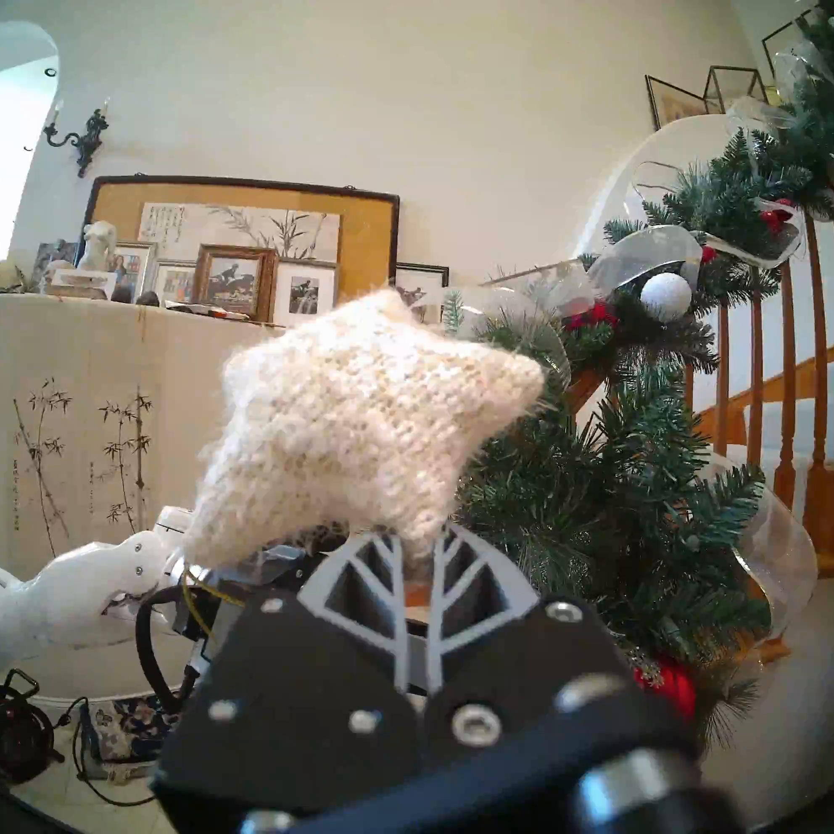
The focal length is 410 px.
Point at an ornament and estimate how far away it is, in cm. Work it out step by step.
Position in the image: (664, 294)
Edge pixels: (648, 310), (686, 282)
Size in the image = sqrt((686 - 648)^2 + (310 - 282)^2) = 47 px
Real size ≈ 6.4 cm
Depth = focal length * real size / size in the image = 410 * 6.4 / 47 = 55.8 cm
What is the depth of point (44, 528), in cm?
111.3
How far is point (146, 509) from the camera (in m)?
1.30
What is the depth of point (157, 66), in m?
1.66
